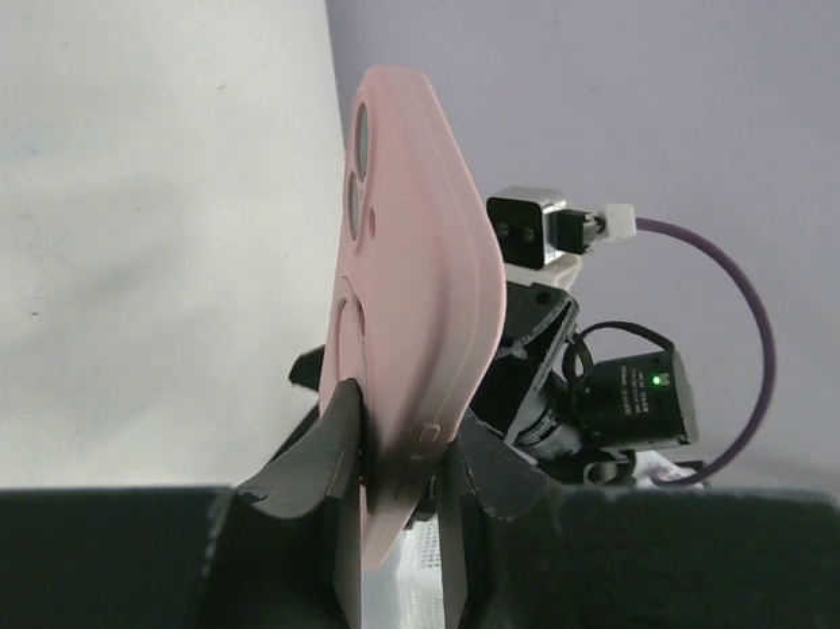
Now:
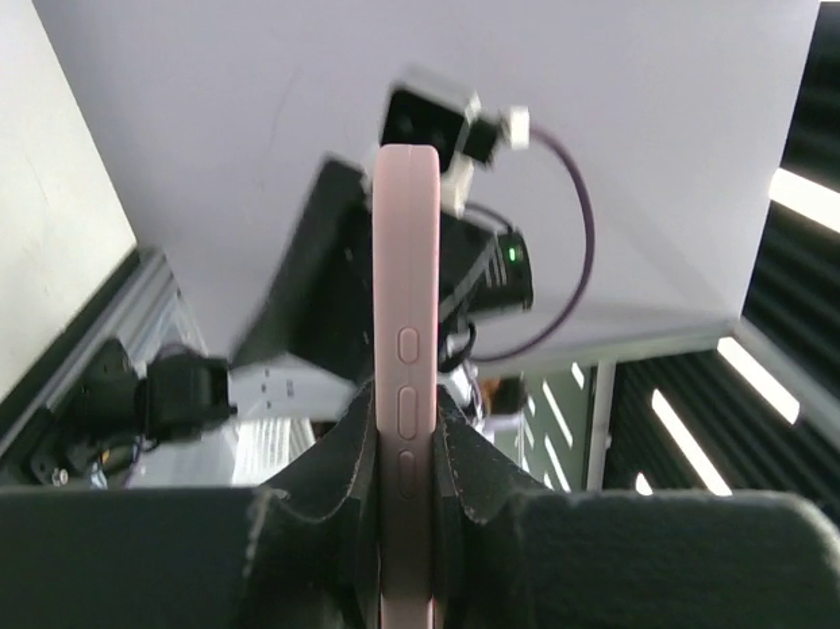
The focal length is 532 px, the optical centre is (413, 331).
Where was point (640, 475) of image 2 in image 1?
out of view
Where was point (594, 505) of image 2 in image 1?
on the gripper
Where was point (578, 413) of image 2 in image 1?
hidden
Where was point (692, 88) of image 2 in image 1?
out of view
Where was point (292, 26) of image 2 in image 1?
[527, 179]
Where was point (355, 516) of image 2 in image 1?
on the gripper
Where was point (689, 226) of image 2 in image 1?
out of view
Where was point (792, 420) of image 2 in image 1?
out of view
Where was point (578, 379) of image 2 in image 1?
hidden
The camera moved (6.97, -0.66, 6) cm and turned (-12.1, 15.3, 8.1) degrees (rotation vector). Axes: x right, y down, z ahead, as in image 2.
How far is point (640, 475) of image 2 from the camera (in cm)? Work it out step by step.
In image 1: out of view, so can't triangulate
Depth: about 434.6 cm
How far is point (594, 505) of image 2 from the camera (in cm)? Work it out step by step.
In image 1: it moves with the camera, so can't triangulate
Depth: about 3.4 cm
